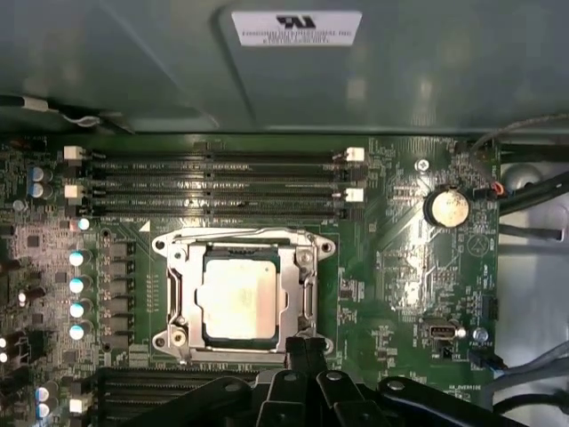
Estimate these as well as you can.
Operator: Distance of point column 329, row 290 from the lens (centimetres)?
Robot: 20 centimeters
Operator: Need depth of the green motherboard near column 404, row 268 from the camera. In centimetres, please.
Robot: 20 centimeters
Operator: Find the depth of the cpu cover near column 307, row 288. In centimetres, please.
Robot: 19 centimeters
